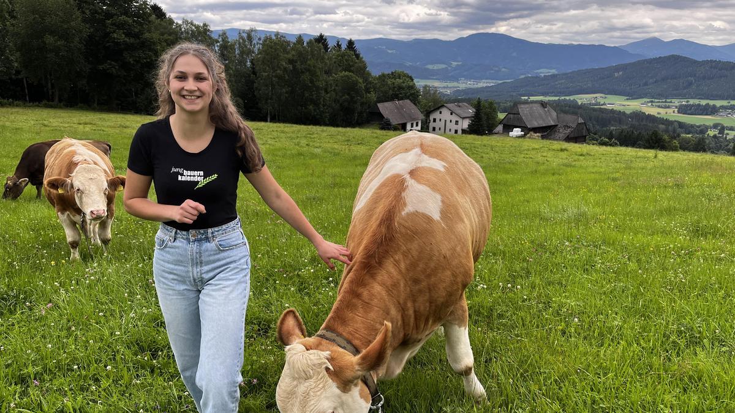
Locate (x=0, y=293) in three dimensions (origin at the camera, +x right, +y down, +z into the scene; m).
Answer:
(-4.73, 1.12, 5.58)

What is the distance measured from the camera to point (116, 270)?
6.30 m

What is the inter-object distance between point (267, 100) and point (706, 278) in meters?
67.4

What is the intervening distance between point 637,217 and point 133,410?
9.89 m

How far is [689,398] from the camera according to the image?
3.52 meters

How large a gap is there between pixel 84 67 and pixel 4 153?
40984 millimetres

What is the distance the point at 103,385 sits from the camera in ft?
13.2

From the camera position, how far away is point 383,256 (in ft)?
10.7

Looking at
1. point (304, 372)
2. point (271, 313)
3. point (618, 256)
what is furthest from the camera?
point (618, 256)

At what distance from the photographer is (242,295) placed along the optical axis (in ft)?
10.3

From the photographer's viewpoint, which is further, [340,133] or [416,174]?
[340,133]

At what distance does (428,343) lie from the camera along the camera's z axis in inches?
187

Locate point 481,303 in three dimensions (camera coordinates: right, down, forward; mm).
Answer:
(1439, 1234, 5488)

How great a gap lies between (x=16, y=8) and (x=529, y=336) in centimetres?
6994

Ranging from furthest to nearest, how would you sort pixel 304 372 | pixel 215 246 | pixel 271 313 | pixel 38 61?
pixel 38 61 → pixel 271 313 → pixel 215 246 → pixel 304 372

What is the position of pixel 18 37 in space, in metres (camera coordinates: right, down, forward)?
(-39.62, -19.17, 49.12)

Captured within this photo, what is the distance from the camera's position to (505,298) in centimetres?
556

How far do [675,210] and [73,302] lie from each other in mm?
11700

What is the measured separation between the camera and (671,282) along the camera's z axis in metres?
5.64

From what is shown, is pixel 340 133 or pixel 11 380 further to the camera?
pixel 340 133

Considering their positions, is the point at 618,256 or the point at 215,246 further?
the point at 618,256

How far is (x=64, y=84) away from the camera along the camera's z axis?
173 feet

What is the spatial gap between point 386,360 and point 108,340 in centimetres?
364
